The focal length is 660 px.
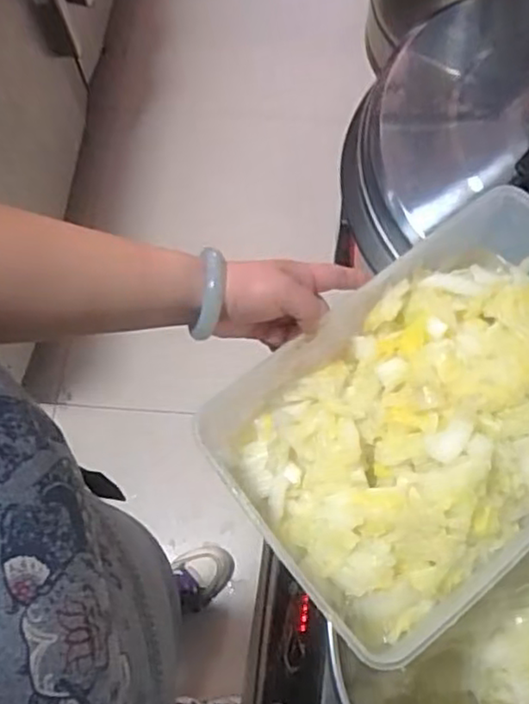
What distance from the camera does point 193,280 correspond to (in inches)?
19.13

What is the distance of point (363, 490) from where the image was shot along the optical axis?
0.505 metres

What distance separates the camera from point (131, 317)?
1.606 feet

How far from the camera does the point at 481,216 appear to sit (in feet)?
2.006

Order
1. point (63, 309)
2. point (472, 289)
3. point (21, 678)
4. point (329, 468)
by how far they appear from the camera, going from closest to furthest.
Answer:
1. point (21, 678)
2. point (63, 309)
3. point (329, 468)
4. point (472, 289)

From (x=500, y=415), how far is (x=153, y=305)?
0.272 meters

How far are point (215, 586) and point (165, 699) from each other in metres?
0.917

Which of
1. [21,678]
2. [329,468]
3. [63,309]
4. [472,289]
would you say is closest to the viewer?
[21,678]

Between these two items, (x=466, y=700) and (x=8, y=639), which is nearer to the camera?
(x=8, y=639)

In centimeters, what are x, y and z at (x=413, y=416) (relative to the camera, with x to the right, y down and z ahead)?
(11.5, 5.3, 50.1)

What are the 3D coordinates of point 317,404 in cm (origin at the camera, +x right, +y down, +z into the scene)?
(4.4, 4.6, 53.6)

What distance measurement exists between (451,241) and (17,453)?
46.3 cm

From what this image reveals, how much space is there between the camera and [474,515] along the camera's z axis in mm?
477

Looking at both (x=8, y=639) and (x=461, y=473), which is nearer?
(x=8, y=639)

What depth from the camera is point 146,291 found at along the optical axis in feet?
1.567

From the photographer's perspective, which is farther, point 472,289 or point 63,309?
point 472,289

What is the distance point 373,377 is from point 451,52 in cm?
56.6

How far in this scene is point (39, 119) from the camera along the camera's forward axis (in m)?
1.584

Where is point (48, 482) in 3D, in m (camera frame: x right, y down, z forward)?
(-0.091, 0.057, 0.280)

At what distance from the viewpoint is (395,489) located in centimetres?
49.3

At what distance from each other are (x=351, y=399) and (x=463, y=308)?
0.122 metres

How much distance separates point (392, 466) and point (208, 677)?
3.226 ft

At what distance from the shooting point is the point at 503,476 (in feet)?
1.594
